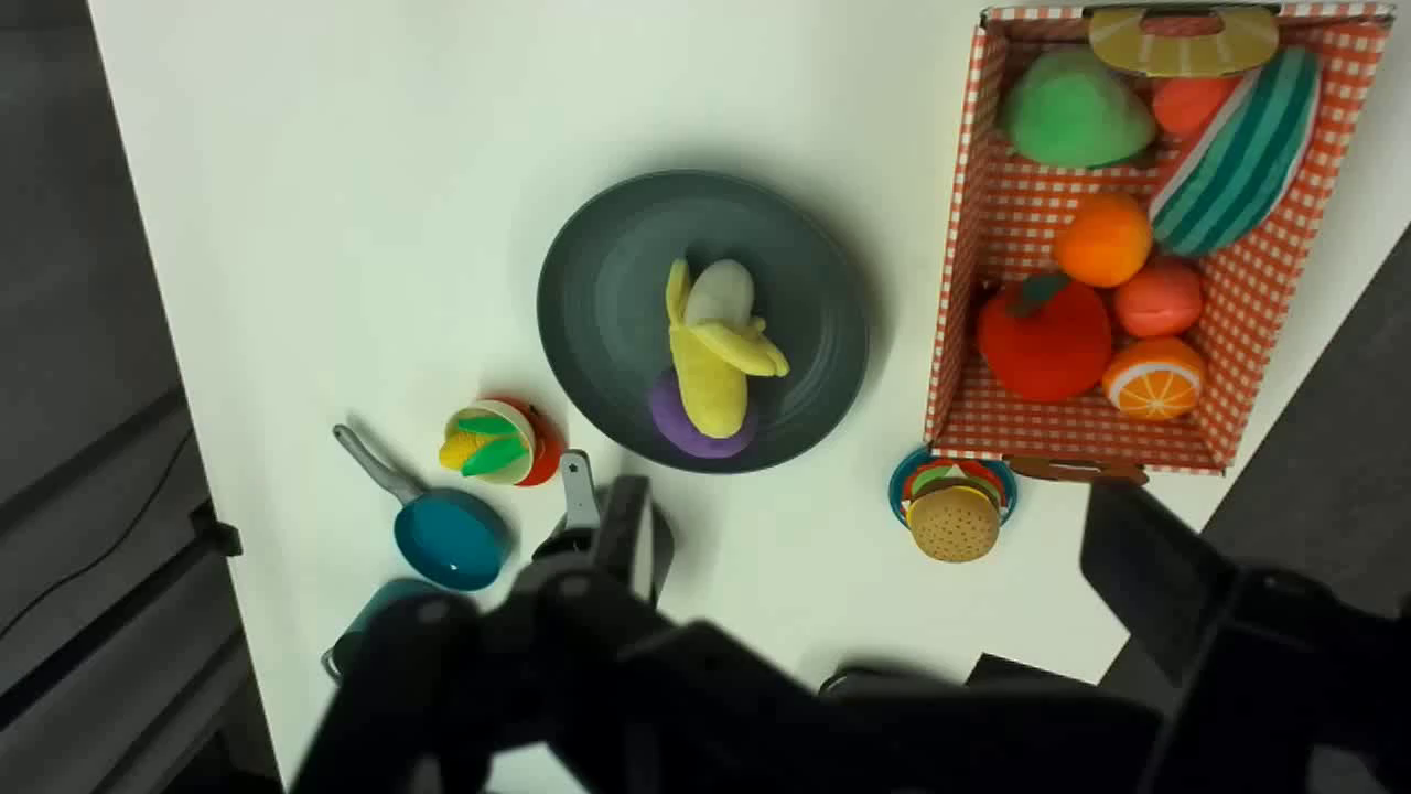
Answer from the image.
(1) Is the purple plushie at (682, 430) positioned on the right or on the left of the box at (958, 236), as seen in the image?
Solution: Left
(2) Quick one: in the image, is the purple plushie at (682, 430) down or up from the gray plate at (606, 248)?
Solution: Down
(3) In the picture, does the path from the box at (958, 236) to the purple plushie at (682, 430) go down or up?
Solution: Down
